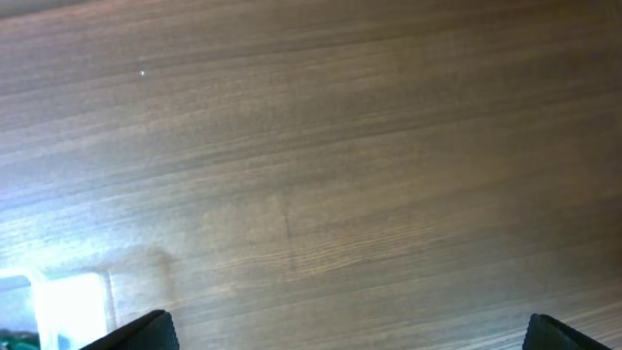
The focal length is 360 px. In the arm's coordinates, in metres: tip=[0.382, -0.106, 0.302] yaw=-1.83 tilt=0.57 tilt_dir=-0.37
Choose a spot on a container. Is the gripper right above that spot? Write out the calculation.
Container: pixel (61, 310)
Spot straight below the gripper: (332, 266)
Gap right in the image ≈ -0.295 m
Gap up in the image ≈ -0.050 m
Image right, in the arm's axes = (cos(yaw), sin(yaw)) = (cos(-1.83), sin(-1.83)) = (-0.256, -0.967)
Image up, in the arm's axes = (-sin(yaw), cos(yaw)) = (0.967, -0.256)
Move = gap right · image right + gap up · image up = -0.295 · (-0.256, -0.967) + (-0.050) · (0.967, -0.256) = (0.027, 0.298) m
Goal = tip + move = (0.382, -0.106) + (0.027, 0.298) = (0.409, 0.192) m
Length of the move = √(0.027² + 0.298²) = 0.299 m
Lined up (within 0.02 m)? 0.299 ≥ 0.02, so no
